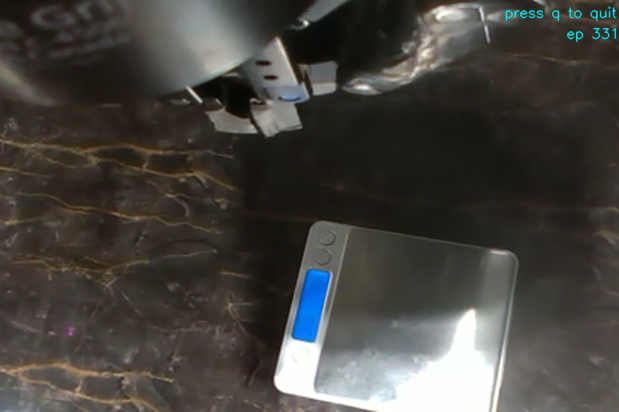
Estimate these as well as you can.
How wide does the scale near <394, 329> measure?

~5.0 inches.

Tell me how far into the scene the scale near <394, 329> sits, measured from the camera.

~15.7 inches.

